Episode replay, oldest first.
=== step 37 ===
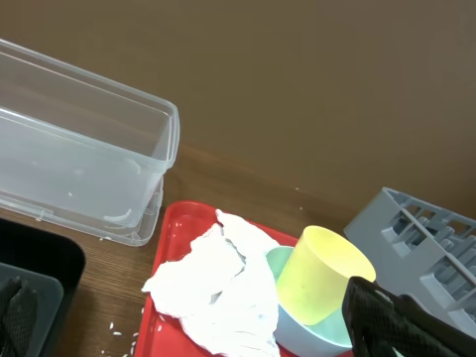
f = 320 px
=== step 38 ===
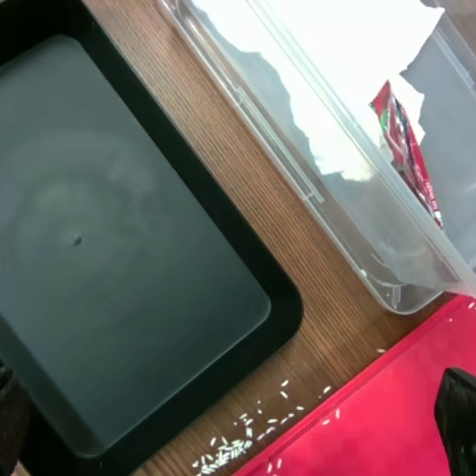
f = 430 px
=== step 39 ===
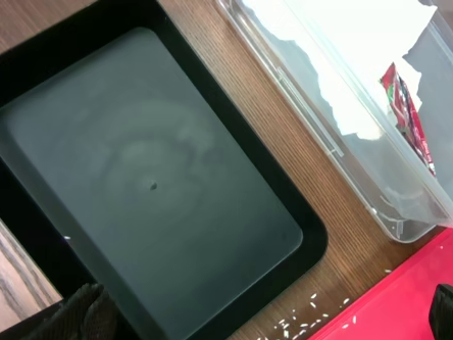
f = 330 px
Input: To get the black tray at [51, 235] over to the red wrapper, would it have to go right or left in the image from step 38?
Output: Right.
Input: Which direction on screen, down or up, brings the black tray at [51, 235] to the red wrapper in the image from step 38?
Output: Up.
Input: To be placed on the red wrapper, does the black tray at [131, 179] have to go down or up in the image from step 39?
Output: Up.
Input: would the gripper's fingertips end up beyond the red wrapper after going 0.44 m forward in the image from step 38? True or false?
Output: True.
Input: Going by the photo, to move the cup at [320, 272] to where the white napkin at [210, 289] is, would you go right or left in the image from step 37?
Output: Left.
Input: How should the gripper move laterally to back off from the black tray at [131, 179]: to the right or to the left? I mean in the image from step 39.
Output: Right.
